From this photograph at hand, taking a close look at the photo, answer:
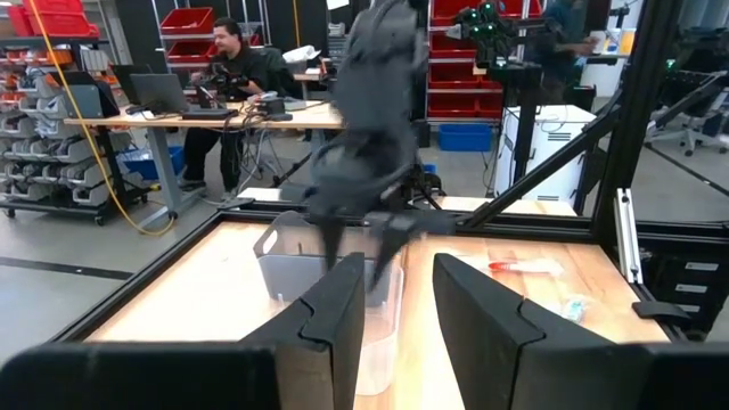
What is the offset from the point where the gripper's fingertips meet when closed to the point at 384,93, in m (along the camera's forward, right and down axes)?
(0.180, 0.003, -0.109)

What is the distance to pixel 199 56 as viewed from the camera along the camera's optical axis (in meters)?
4.844

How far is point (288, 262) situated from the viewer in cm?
49.6

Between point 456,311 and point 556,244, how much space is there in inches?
25.79

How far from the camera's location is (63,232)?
8.642ft

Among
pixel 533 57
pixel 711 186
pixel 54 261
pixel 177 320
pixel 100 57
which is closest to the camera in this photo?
pixel 177 320

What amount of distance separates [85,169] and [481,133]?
3.607m

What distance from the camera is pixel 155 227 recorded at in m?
2.686

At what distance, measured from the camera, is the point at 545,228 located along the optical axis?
0.683m

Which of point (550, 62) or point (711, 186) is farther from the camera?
point (711, 186)

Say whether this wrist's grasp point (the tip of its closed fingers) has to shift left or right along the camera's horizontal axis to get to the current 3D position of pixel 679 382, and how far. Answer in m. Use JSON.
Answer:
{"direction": "right", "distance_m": 0.020}

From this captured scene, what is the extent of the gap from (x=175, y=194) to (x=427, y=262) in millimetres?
2812

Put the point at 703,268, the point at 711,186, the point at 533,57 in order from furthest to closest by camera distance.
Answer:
the point at 711,186
the point at 533,57
the point at 703,268

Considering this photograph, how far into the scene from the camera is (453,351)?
0.088 m

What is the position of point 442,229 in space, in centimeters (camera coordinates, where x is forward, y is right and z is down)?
(34.3, 7.0, 1.9)

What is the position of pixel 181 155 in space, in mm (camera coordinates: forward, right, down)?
(3118, -1580, -452)

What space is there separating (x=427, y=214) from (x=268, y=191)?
0.612 meters

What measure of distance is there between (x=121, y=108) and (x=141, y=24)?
3.352 metres

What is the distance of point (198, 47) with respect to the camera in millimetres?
4950

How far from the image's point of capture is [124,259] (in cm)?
230.4

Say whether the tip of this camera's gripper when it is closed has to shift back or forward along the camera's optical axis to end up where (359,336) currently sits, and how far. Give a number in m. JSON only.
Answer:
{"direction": "back", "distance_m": 0.018}

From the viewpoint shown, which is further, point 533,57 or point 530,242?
point 533,57

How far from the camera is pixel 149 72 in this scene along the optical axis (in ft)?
7.941

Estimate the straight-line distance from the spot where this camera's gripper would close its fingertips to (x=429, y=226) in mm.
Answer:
240

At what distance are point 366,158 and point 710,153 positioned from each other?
4970mm

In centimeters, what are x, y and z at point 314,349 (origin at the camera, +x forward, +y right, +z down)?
(5.7, -0.8, 2.2)
